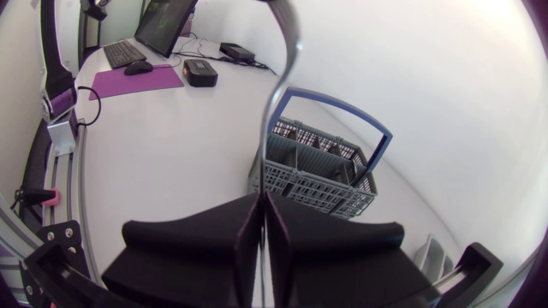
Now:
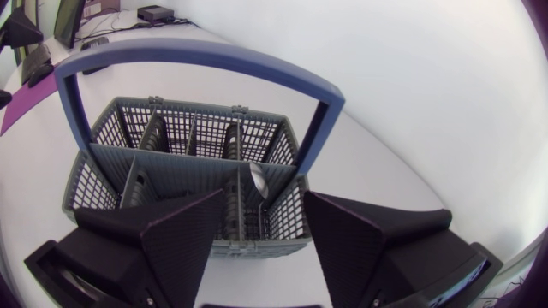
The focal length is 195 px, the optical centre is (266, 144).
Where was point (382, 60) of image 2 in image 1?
[411, 121]
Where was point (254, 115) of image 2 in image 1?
[345, 143]
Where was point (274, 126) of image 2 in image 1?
[353, 150]
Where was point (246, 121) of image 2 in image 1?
[340, 145]
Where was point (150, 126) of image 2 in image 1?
[295, 135]
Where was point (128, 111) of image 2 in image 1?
[276, 124]
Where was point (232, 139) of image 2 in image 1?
[335, 152]
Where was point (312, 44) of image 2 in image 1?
[365, 106]
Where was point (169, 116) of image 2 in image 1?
[302, 133]
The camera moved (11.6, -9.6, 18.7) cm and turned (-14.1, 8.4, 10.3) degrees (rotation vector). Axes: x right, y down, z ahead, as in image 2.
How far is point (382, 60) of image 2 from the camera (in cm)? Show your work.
In image 1: (411, 121)
Lens distortion: too large to triangulate
Depth ≈ 40.1 cm
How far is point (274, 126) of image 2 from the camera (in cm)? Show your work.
In image 1: (353, 150)
Lens distortion: too large to triangulate
Depth ≈ 23.7 cm
